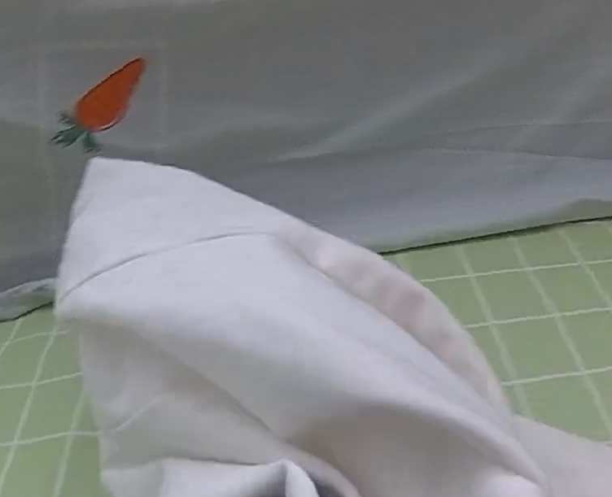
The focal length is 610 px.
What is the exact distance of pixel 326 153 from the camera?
400mm

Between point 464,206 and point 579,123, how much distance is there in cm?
10.8

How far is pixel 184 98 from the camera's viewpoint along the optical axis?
1.228 ft

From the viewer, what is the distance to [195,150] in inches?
15.45

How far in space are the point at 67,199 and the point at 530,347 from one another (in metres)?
0.310

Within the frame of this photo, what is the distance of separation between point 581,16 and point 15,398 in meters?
0.422

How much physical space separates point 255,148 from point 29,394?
0.208 metres

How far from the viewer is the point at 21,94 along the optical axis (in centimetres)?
35.3

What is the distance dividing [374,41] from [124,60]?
15.4cm

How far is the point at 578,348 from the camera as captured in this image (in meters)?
0.279

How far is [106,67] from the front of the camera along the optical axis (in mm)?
356

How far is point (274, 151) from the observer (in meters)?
0.398

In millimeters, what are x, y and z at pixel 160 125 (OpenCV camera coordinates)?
(-93, -82, 382)

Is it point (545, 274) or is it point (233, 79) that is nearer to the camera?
point (545, 274)

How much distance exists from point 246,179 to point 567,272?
212 mm

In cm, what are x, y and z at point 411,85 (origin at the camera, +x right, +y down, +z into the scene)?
(6.7, -10.8, 38.3)

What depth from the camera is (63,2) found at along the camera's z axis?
1.078 ft

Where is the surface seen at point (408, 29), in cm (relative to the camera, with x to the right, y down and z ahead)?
(6.3, -14.0, 36.3)

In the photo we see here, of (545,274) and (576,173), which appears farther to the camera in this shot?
(576,173)

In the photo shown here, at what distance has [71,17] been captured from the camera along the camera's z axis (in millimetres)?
335
